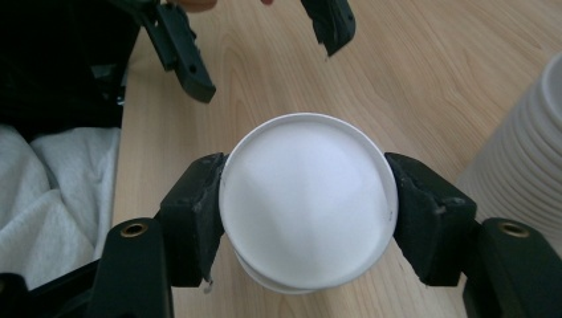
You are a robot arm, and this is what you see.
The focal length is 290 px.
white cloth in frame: Yes
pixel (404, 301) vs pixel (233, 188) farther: Pixel (404, 301)
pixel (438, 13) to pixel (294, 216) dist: 32.5 cm
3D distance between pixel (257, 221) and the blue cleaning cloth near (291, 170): Not in frame
